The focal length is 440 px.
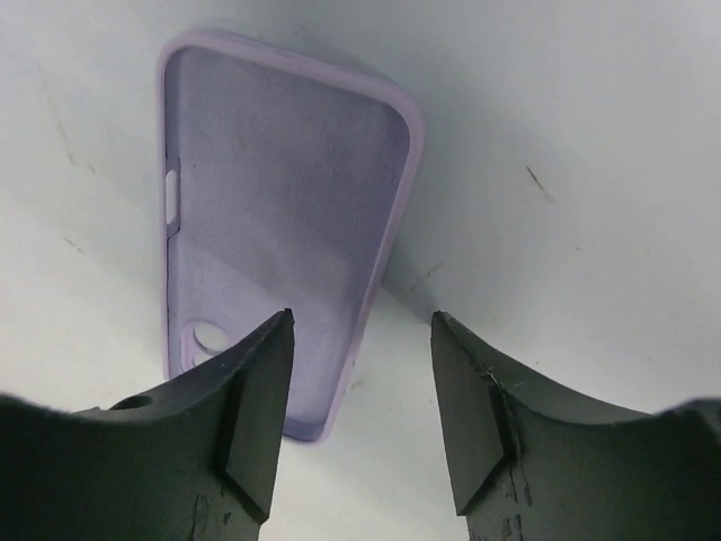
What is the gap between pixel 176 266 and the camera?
16.6 centimetres

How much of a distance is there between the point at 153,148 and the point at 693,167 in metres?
0.154

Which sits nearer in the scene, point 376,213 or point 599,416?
point 599,416

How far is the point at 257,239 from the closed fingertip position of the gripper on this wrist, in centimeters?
4.6

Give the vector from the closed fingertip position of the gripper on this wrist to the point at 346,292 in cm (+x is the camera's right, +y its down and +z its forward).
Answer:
(-0.5, -1.0, 0.3)

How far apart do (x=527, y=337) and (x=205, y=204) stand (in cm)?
11.6

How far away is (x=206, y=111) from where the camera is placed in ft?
0.429

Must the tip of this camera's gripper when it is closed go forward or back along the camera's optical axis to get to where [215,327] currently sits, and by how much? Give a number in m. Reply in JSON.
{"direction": "forward", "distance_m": 0.028}

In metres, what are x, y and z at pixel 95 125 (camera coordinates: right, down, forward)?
(-0.089, -0.048, 0.143)

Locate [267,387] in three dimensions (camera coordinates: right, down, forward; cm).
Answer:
(-2.6, 3.0, 11.5)

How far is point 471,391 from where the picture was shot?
0.096m

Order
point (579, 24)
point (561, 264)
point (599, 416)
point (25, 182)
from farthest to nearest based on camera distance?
point (25, 182) → point (561, 264) → point (579, 24) → point (599, 416)

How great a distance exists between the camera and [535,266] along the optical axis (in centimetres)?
13.0

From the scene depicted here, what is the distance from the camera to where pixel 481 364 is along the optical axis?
0.319 ft

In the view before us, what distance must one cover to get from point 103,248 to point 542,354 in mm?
167

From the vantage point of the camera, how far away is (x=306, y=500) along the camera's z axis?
0.227 meters

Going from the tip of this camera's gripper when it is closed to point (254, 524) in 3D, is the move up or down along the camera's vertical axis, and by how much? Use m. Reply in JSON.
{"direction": "down", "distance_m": 0.042}

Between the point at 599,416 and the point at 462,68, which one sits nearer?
the point at 599,416

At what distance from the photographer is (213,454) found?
7.6 cm

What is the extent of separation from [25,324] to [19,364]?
35 millimetres

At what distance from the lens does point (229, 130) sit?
0.434ft

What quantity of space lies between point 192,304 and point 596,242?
0.473ft

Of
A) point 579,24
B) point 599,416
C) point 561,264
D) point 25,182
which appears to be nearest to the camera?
point 599,416

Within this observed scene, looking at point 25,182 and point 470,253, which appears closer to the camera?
point 470,253

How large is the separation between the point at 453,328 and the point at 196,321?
4.23 inches

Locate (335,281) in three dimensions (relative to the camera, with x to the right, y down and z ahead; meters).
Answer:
(-0.010, 0.003, 0.151)

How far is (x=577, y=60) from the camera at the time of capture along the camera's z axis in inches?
4.00
